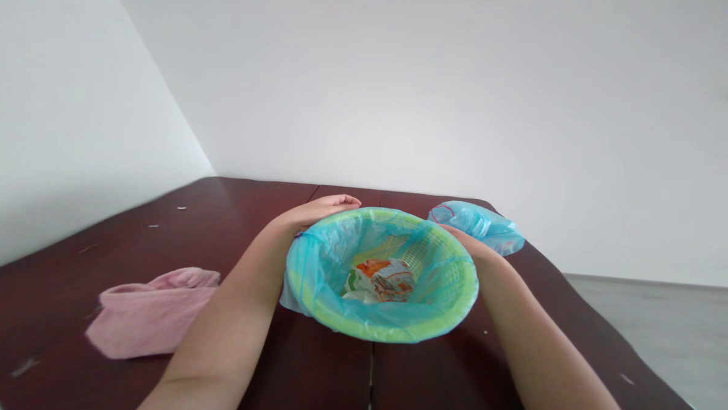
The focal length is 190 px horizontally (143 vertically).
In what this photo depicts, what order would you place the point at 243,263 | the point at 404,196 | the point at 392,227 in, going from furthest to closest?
1. the point at 404,196
2. the point at 392,227
3. the point at 243,263

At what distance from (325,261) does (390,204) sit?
1.669ft

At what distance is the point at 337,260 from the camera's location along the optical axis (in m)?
0.323

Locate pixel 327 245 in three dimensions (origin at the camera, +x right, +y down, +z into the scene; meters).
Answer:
(-0.058, 0.087, 0.312)

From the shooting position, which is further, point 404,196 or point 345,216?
point 404,196

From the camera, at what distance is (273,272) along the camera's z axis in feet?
1.041

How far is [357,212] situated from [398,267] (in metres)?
0.154

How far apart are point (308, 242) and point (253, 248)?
3.90 inches

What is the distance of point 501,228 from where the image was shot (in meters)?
0.440

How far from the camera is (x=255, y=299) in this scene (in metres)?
0.283

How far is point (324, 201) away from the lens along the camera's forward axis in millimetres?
381

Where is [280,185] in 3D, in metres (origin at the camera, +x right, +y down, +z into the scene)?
(-0.377, -0.116, 0.880)

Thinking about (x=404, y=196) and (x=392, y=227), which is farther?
(x=404, y=196)

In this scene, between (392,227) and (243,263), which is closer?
(243,263)

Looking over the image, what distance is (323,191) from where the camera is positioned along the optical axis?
0.866 metres

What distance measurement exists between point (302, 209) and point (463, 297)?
0.296 m

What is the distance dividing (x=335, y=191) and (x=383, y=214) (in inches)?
20.50

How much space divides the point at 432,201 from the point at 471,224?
41.5cm

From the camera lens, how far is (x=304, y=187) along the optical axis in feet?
2.868

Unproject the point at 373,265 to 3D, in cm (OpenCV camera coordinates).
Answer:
(1.7, 14.4, 33.9)

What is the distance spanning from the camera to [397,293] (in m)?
0.334

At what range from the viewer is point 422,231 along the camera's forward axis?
358 millimetres

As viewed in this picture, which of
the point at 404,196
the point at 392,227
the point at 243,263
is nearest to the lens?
the point at 243,263
